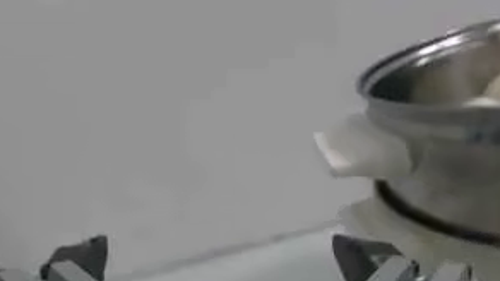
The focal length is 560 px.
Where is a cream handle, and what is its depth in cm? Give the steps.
Position in the image: (363, 153)
Endpoints: (329, 170), (394, 136)
Size in the image = sqrt((394 - 329)^2 + (170 - 136)^2) = 73 px
Actual size: about 4.2 cm
Depth = focal length * actual size / size in the image = 560 * 4.2 / 73 = 32.2 cm
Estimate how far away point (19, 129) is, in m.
0.673
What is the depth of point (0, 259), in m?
0.702
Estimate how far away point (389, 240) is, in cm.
34.2
